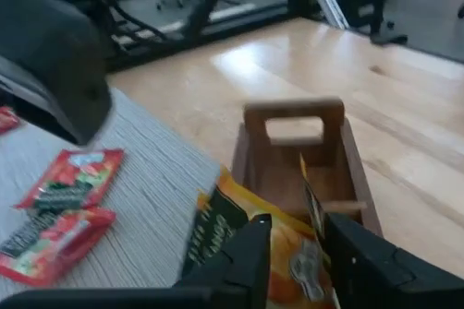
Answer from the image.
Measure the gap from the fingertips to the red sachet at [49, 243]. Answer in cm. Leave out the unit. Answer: 18.8
